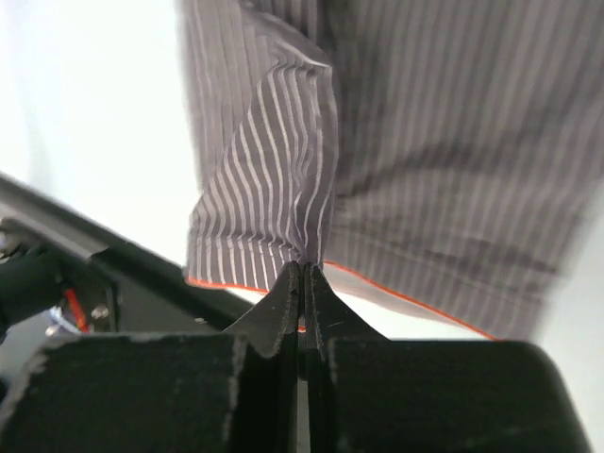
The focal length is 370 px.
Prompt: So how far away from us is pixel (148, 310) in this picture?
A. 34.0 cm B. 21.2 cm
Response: A

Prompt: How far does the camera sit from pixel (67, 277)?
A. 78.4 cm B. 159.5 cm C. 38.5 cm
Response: C

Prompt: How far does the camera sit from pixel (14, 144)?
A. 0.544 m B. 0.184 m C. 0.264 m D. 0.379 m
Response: D

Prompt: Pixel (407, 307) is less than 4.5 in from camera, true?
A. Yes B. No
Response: B

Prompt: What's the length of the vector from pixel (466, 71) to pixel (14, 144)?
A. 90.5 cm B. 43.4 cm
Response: B

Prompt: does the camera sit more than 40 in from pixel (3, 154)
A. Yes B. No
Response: B

